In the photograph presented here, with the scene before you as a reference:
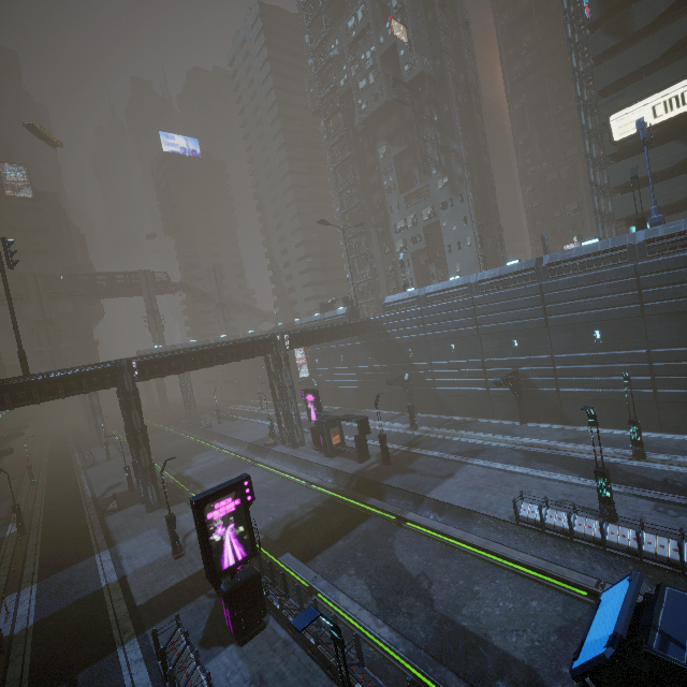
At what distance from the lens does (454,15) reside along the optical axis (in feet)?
160

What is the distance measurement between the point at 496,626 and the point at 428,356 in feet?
86.3

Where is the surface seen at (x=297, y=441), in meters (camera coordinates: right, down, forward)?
(-4.71, 10.14, 35.47)

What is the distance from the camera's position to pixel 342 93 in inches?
2159

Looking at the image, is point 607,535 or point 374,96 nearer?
point 607,535

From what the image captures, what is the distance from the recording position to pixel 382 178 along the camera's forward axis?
182 ft

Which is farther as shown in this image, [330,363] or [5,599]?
[330,363]

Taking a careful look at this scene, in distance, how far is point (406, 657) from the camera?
11.9 metres

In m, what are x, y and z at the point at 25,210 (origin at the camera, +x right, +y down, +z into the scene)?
(-63.01, -26.24, 68.00)

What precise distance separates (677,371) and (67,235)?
97750mm

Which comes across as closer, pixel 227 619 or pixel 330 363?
pixel 227 619

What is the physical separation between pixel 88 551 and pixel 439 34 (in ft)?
214

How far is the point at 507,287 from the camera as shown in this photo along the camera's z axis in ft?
100

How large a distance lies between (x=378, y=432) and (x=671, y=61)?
41696 mm

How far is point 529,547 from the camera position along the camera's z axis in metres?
16.5

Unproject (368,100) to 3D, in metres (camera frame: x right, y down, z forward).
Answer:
(3.77, -36.30, 51.28)

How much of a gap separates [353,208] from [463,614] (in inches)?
2205

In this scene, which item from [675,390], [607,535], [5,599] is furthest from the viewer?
[675,390]

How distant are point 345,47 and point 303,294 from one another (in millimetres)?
43169

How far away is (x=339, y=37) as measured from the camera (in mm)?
53344

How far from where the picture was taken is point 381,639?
1280 cm

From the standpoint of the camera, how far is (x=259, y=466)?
35.0 metres

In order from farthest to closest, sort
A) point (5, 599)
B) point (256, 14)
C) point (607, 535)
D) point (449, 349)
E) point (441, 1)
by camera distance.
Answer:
point (256, 14)
point (441, 1)
point (449, 349)
point (5, 599)
point (607, 535)
